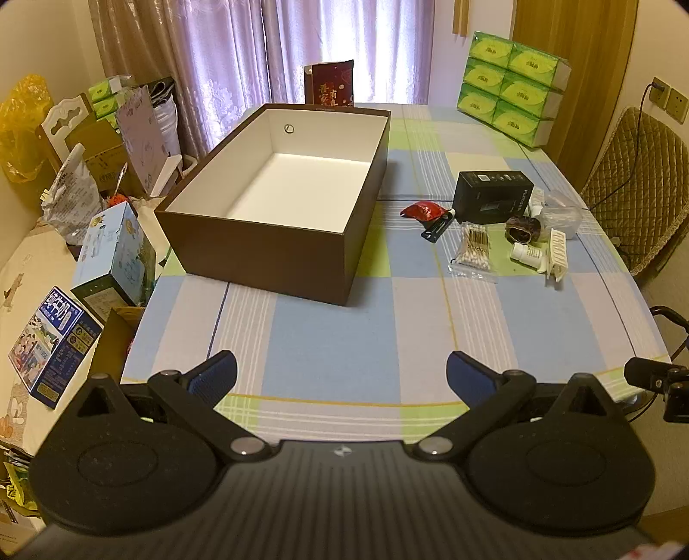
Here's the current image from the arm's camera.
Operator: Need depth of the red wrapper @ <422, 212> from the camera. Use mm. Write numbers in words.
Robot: four hundred seventy-seven millimetres
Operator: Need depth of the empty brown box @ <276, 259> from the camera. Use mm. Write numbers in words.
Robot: three hundred fifty-seven millimetres
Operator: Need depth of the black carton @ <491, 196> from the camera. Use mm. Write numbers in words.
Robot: four hundred fifty-three millimetres
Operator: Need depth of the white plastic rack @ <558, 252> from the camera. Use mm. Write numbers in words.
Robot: three hundred ninety millimetres
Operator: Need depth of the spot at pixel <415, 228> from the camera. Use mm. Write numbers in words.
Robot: four hundred eighty-nine millimetres
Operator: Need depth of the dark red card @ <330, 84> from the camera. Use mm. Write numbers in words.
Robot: six hundred twenty-two millimetres
